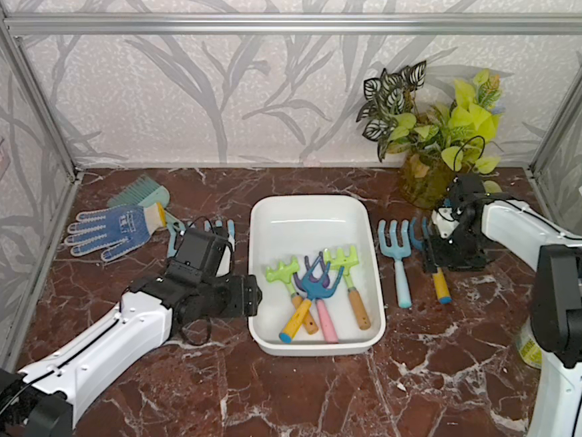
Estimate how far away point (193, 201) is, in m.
1.168
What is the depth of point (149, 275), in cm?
64.4
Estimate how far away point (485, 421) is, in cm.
84.7
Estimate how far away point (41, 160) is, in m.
1.153
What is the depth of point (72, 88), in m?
1.091
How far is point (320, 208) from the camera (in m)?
1.055
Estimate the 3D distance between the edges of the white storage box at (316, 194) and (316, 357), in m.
0.347
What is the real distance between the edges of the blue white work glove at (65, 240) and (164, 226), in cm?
22.5
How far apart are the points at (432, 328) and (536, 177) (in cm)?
56.5
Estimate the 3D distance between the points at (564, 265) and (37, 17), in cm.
99.1
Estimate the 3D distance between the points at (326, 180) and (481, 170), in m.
0.377
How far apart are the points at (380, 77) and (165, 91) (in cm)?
48.2
